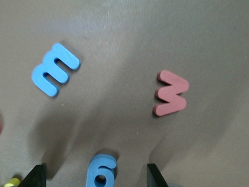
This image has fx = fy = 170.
How big is the gap between the gripper tips and the blue b-like letter at (x=101, y=173)? Round it.
Estimated at 0.02m.
